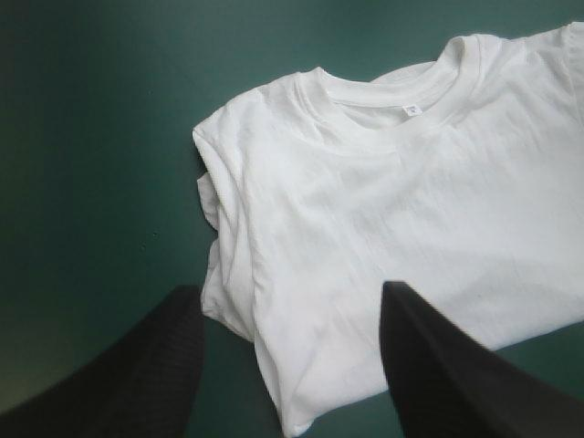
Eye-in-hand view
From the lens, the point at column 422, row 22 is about 46 centimetres away.
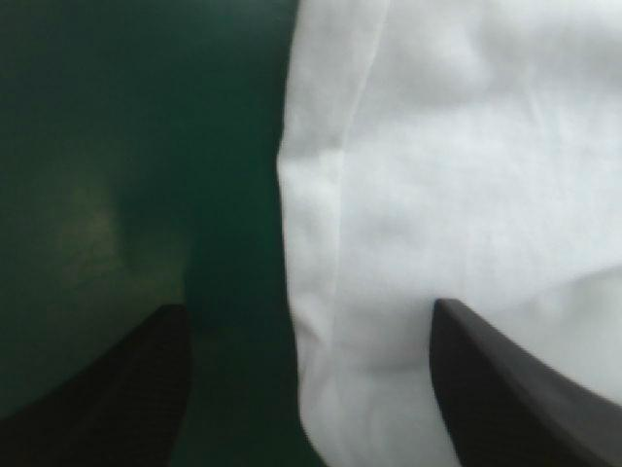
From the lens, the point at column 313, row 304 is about 12 centimetres away.
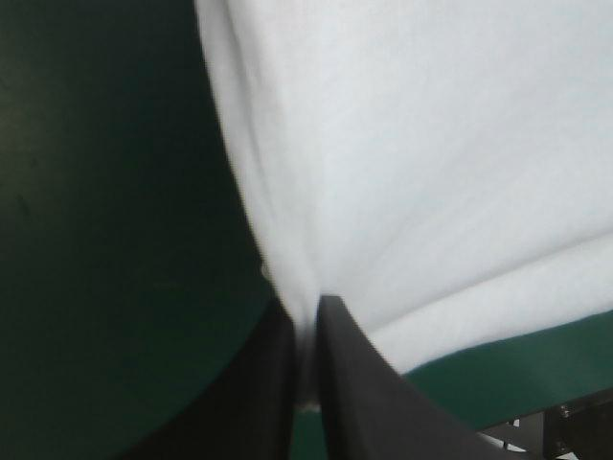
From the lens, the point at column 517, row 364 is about 21 centimetres away.
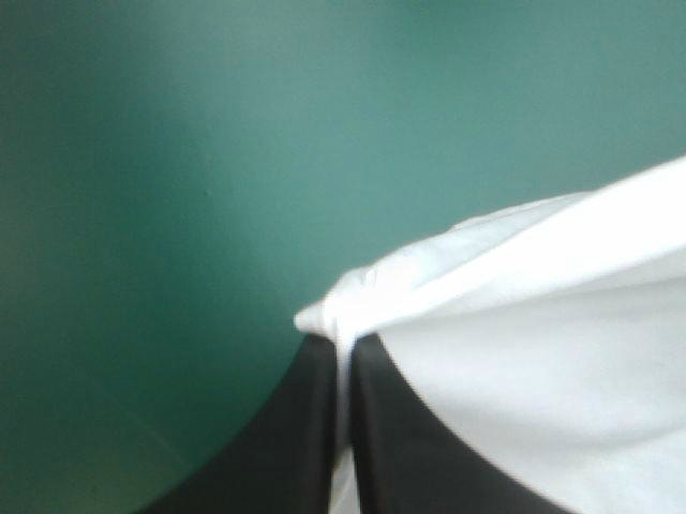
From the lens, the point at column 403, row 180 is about 28 centimetres away.
